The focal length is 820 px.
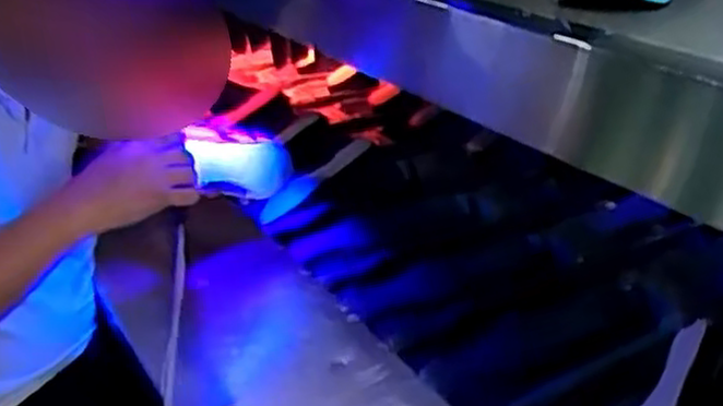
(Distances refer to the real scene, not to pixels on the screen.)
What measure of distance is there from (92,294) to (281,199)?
0.351 metres

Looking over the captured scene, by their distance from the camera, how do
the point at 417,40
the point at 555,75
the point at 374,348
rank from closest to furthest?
the point at 555,75 < the point at 417,40 < the point at 374,348

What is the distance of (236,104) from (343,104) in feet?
0.808

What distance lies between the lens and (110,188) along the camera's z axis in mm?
932

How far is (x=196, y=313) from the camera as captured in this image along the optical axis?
1.083 metres

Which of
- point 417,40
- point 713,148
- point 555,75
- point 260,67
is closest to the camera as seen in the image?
point 713,148

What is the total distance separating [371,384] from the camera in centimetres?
91.4

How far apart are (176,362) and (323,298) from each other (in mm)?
204

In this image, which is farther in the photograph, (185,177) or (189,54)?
(189,54)

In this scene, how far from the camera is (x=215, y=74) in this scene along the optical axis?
4.263 feet

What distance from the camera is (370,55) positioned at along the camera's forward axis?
2.847 feet

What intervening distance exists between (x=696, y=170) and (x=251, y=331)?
2.217 feet

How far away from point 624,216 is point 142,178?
768 mm

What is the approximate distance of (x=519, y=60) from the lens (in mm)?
640

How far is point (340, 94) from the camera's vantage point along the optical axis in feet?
6.525

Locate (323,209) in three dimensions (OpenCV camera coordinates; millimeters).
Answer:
(-59, 8, 1406)

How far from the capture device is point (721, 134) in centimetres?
45.8

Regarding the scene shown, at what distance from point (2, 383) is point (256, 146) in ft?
1.353

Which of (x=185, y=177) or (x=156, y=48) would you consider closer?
(x=185, y=177)

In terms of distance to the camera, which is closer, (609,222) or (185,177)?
(185,177)

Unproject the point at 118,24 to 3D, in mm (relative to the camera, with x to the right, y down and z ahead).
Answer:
(-335, -252, 1180)

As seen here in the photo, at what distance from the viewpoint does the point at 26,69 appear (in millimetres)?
1153

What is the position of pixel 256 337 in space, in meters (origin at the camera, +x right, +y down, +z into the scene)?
(-0.123, 0.160, 1.027)
